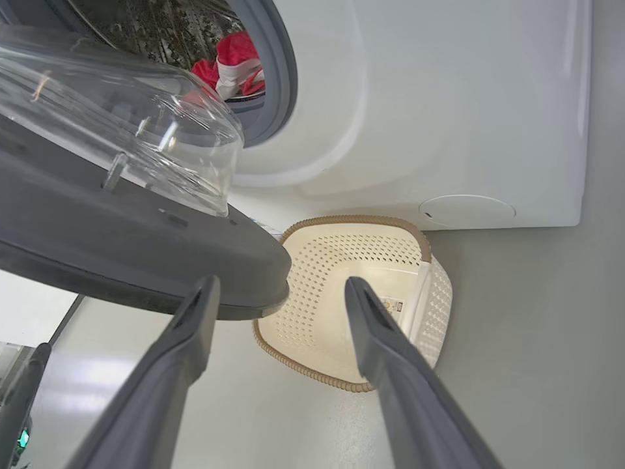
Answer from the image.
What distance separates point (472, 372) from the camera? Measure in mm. around 445mm
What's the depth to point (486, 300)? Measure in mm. around 469mm
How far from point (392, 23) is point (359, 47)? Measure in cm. around 3.6cm
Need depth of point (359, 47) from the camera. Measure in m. around 0.237m
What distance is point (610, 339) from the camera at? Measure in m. around 0.375m
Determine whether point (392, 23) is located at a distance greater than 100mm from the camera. yep
